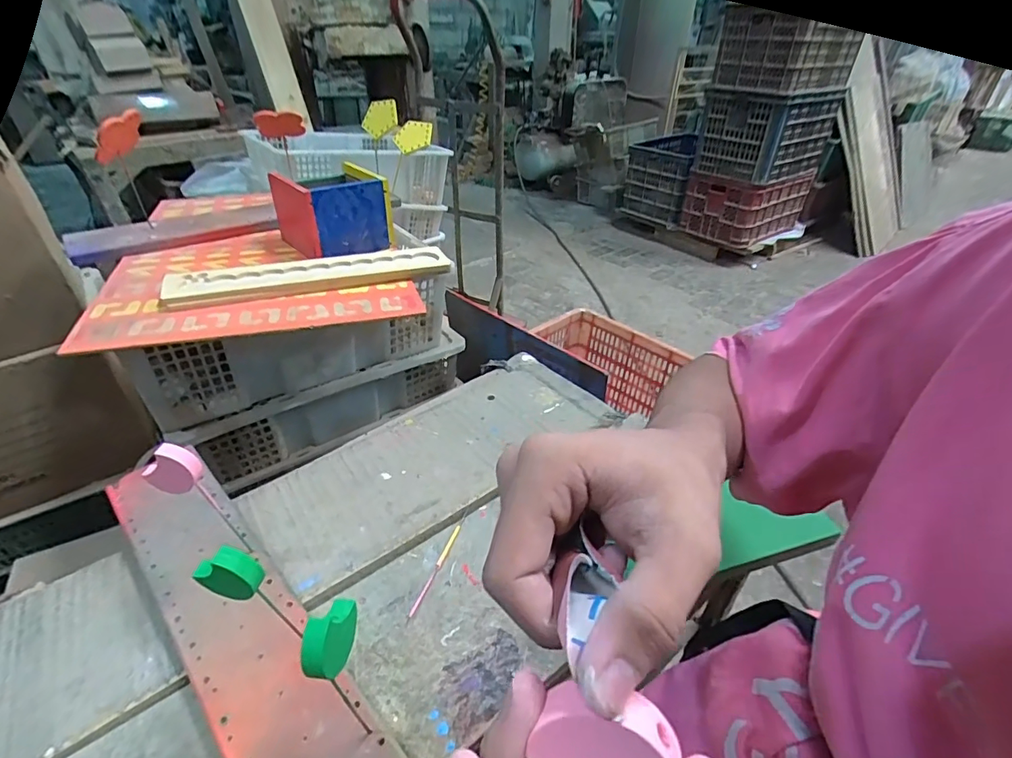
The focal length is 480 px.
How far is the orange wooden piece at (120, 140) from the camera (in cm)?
68.2
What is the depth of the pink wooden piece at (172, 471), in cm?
37.7
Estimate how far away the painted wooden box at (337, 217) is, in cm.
78.3
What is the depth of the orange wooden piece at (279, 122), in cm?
82.3
